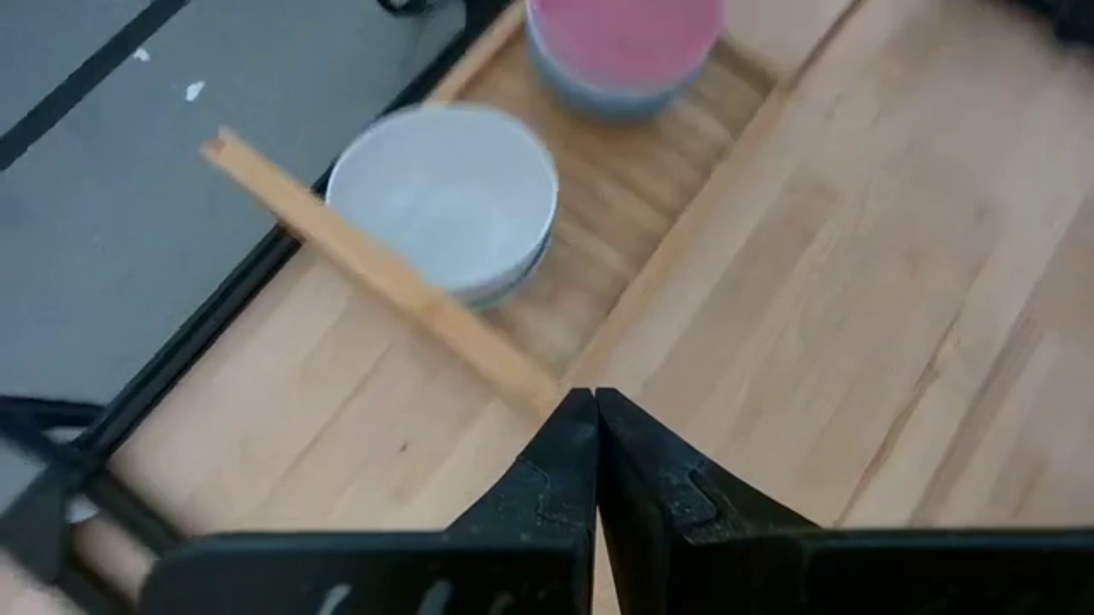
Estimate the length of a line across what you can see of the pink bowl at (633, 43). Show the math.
True span ~ 12.6 cm
Edges: (544, 45), (713, 45)
Apparent span = 713 - 544 = 169 px
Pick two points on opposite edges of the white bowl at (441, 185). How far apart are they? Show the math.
True span ~ 14.4 cm
Edges: (373, 125), (539, 251)
Apparent span = sqrt((539 - 373)**2 + (251 - 125)**2) = 208 px
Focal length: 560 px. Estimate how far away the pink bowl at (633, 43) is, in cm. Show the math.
Depth = focal length * true span / apparent span = 560 * 12.6 / 169 = 41.8 cm
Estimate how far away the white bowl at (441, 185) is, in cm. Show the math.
Depth = focal length * true span / apparent span = 560 * 14.4 / 208 = 38.8 cm
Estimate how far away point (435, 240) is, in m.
0.407
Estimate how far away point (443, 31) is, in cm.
146.0
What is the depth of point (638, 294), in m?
0.456
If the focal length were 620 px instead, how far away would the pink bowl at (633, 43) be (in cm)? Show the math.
Depth = focal length * true span / apparent span = 620 * 12.6 / 169 = 46.2 cm
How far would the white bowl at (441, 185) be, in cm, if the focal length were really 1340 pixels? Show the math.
Depth = focal length * true span / apparent span = 1340 * 14.4 / 208 = 92.8 cm
